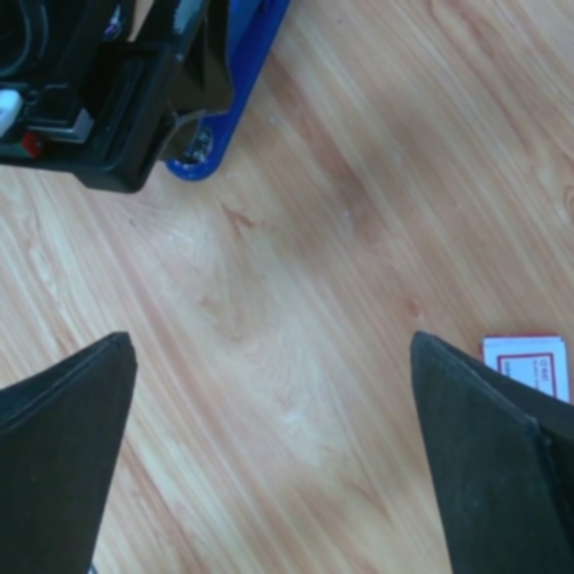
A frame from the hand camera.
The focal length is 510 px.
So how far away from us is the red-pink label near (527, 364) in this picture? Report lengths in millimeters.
255
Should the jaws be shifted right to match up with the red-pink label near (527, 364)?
yes
